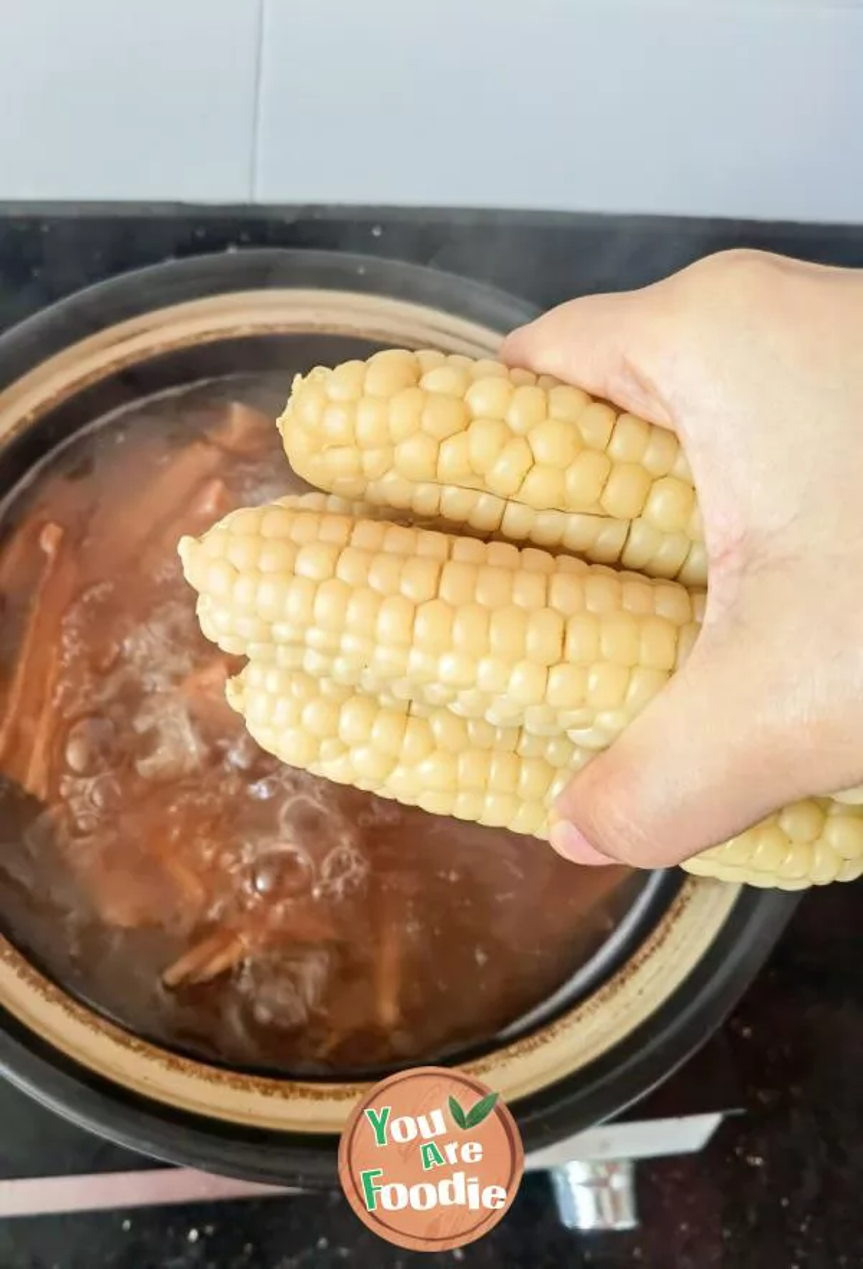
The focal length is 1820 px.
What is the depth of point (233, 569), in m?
0.505
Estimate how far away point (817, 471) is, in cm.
47.2
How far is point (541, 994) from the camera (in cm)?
60.4
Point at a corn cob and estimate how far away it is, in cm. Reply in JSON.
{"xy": [443, 617], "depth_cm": 50.2}
